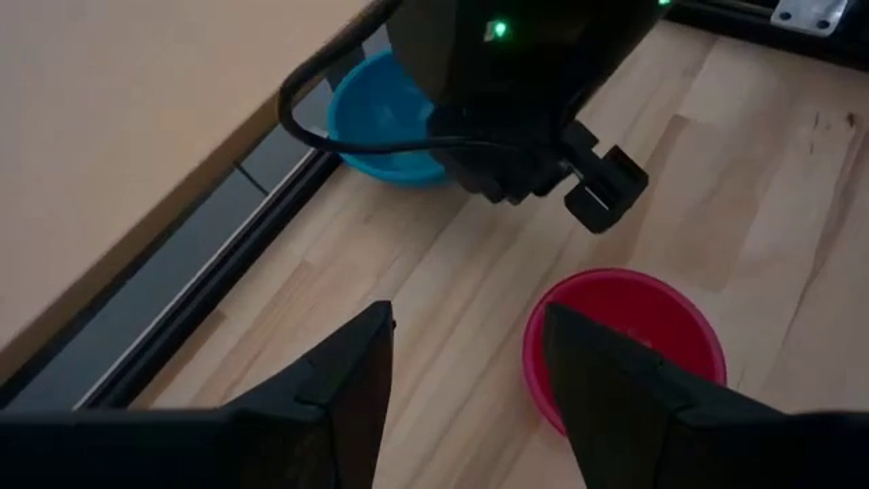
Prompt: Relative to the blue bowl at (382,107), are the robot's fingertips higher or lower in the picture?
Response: Lower.

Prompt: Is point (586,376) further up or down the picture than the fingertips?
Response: Down.

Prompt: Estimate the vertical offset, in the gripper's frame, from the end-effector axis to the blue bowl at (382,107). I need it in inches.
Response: Up 1.6 inches.

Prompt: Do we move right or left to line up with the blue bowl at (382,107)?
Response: left

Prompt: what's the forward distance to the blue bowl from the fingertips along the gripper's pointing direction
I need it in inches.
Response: Approx. 12.6 inches.

